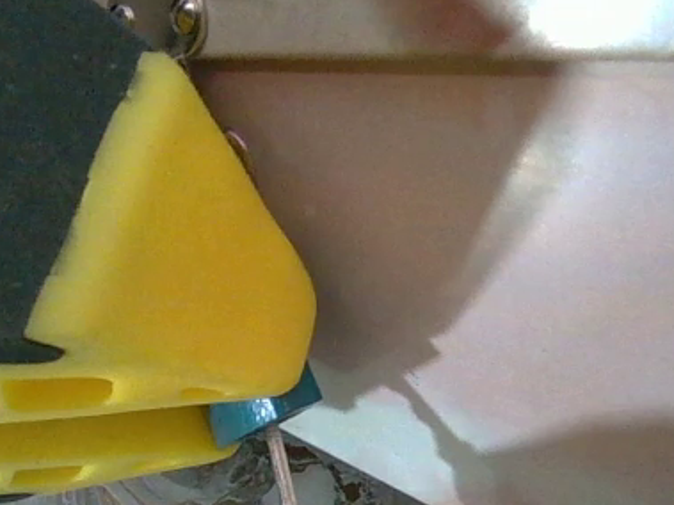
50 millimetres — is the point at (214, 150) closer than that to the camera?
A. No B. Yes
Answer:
A.
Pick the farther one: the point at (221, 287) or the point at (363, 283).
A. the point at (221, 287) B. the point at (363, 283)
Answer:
B.
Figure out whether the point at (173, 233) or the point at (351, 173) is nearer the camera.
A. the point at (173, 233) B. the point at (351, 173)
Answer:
A.
